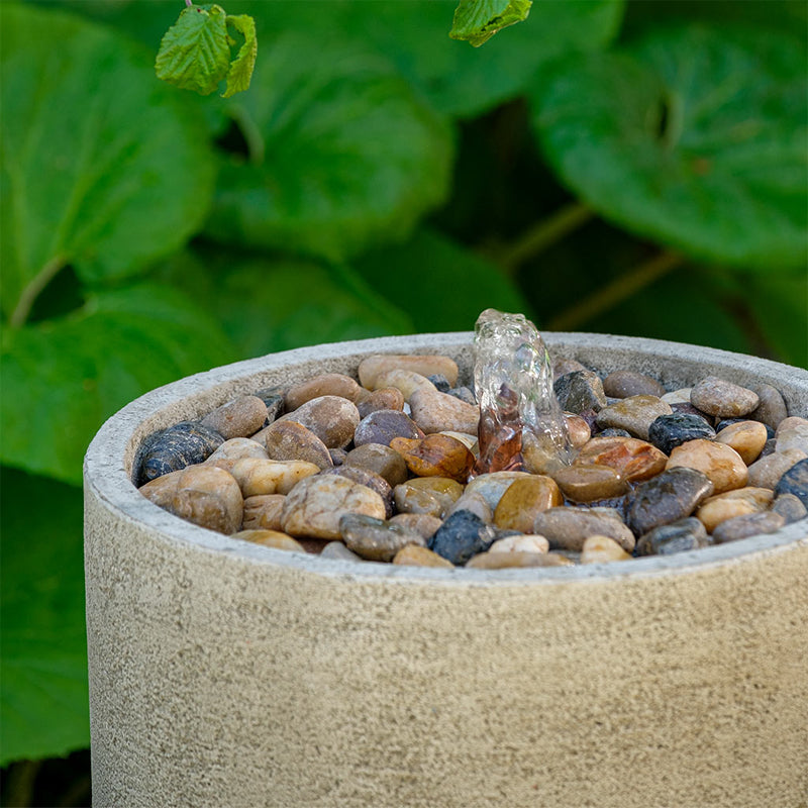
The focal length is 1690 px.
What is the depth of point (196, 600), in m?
0.75
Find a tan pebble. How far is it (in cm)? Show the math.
Location: (406, 365)
Endpoints: (359, 368), (457, 366)
Apparent size = sqrt((457 - 359)^2 + (368 - 366)^2) = 98 px
True size: about 5.9 cm
Depth = focal length * true size / apparent size = 1690 * 5.9 / 98 = 101.7 cm
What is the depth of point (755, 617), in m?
0.73
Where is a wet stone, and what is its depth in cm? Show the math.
Location: (667, 498)
Endpoints: (626, 519), (707, 477)
Apparent size = sqrt((707 - 626)^2 + (519 - 477)^2) = 91 px
True size: about 4.4 cm
Depth = focal length * true size / apparent size = 1690 * 4.4 / 91 = 81.7 cm
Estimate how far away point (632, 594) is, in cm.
71.2
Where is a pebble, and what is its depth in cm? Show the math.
Location: (327, 505)
Endpoints: (281, 515), (378, 495)
Apparent size = sqrt((378 - 281)^2 + (515 - 495)^2) = 99 px
True size: about 4.8 cm
Depth = focal length * true size / apparent size = 1690 * 4.8 / 99 = 81.9 cm
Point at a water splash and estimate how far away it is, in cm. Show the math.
Location: (516, 398)
Endpoints: (500, 311), (532, 473)
Apparent size = sqrt((532 - 500)^2 + (473 - 311)^2) = 165 px
True size: about 8.9 cm
Depth = focal length * true size / apparent size = 1690 * 8.9 / 165 = 91.2 cm
